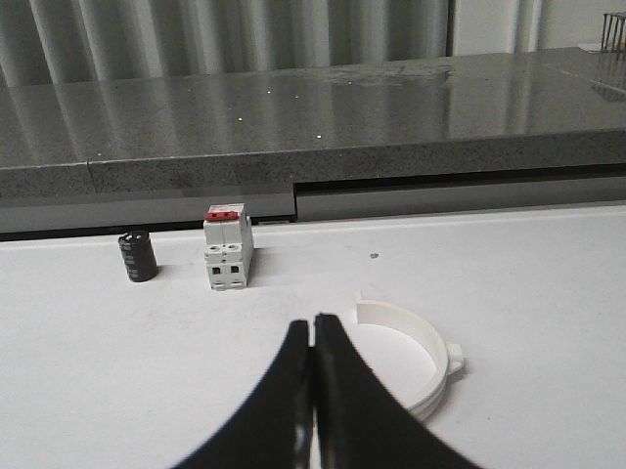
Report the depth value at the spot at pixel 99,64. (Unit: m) about 1.067 m
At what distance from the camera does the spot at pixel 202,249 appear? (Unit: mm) about 548 mm
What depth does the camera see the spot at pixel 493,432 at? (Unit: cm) about 30.6 cm
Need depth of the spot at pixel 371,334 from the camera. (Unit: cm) about 39.8 cm
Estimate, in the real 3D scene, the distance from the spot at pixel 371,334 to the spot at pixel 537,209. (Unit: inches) about 11.9 in
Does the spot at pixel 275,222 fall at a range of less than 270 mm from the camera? no
